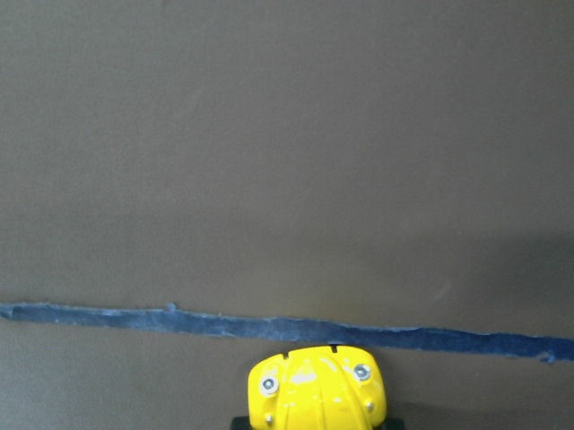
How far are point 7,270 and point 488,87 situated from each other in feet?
0.563

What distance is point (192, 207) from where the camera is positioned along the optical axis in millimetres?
140

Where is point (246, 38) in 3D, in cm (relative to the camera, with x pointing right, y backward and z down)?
(-1.2, -12.6, -5.4)

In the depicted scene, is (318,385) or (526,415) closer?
(318,385)

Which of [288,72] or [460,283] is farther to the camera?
[460,283]

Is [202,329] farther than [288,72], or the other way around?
[202,329]

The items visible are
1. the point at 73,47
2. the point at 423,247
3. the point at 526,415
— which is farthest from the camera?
the point at 526,415

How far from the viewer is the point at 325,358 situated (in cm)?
14.1

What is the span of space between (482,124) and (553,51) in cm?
3.1

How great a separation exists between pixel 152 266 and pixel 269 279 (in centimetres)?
4.1

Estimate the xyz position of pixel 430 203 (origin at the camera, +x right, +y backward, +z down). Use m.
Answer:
(0.049, -0.142, -0.005)

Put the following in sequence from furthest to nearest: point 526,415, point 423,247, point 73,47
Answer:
point 526,415, point 423,247, point 73,47

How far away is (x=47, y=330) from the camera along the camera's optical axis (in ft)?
0.490

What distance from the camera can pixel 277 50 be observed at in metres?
0.128

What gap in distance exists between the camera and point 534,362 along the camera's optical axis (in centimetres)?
16.1

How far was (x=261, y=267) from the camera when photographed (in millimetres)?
146

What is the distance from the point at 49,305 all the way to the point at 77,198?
4.1 cm

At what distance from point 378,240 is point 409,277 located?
19 mm

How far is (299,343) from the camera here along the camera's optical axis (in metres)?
0.155

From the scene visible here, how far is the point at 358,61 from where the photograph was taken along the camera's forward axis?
12.9cm

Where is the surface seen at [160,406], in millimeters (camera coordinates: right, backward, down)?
(-48, -160, 72)

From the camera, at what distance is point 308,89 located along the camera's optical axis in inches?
5.16

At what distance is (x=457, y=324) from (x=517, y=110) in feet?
0.257
